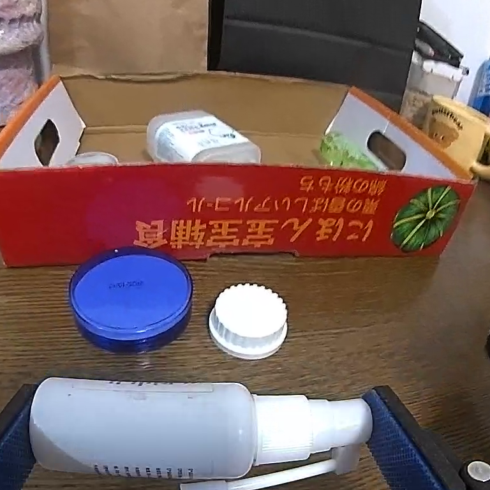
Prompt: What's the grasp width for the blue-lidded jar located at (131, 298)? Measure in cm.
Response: 6.3

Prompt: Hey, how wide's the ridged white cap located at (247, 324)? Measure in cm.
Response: 3.9

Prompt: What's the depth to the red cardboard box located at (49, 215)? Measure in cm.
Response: 20.5

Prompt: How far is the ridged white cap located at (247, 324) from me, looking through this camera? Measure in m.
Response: 0.188

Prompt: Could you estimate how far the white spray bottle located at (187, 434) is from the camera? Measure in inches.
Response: 3.7

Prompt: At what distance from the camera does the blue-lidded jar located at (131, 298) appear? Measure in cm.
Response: 19.7

